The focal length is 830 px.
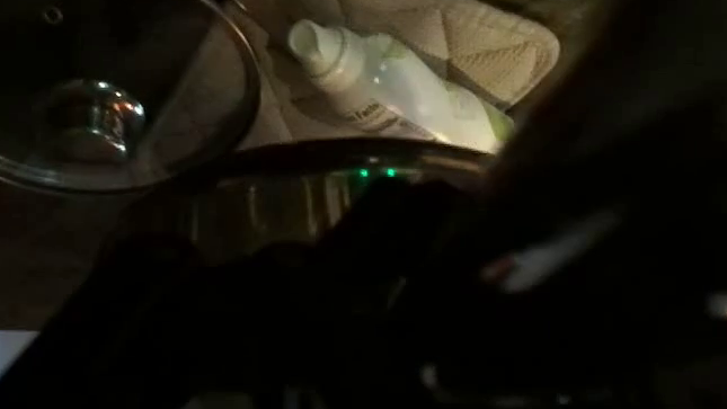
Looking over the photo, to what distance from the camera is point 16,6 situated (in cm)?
38.0

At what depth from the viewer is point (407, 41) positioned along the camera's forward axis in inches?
17.52

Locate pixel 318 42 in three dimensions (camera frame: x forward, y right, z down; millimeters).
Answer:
(401, -22, -80)

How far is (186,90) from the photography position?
44.7 cm

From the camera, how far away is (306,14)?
0.417 m

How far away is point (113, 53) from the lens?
0.415 meters

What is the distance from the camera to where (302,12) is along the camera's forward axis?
1.362 ft

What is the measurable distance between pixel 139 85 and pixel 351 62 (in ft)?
0.394

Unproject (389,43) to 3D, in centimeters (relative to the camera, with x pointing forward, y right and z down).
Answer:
(42.4, 1.3, -8.3)

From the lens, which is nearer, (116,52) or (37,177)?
(116,52)

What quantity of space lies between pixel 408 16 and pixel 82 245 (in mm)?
290

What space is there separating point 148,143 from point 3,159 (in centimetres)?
8.4

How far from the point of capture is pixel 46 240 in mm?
558

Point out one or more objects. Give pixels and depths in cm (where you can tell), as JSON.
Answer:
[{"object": "cloth", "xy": [480, 30], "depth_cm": 44.8}, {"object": "glass lid", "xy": [81, 74]}]

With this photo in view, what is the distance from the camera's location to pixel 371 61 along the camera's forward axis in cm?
41.3

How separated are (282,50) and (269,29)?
1.7 cm
